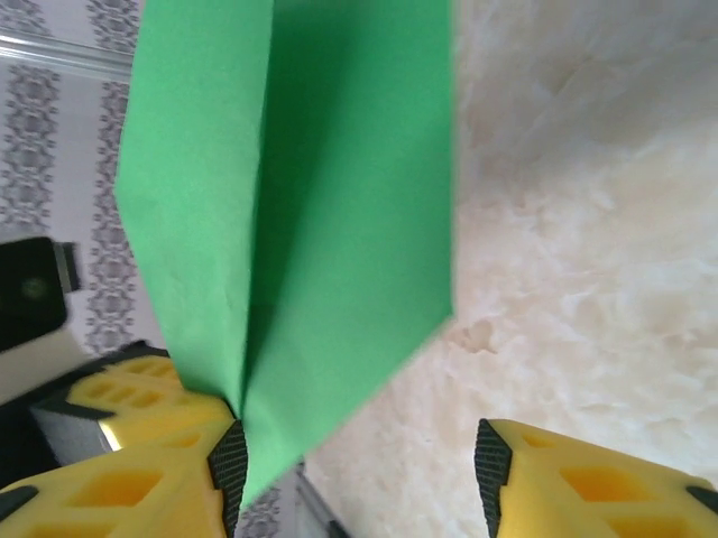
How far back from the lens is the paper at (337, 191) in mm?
119 millimetres.
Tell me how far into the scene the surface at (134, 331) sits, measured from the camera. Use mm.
763 millimetres.
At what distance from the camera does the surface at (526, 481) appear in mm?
67 millimetres.
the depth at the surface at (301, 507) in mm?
817 millimetres.
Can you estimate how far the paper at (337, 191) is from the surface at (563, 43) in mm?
250 millimetres.
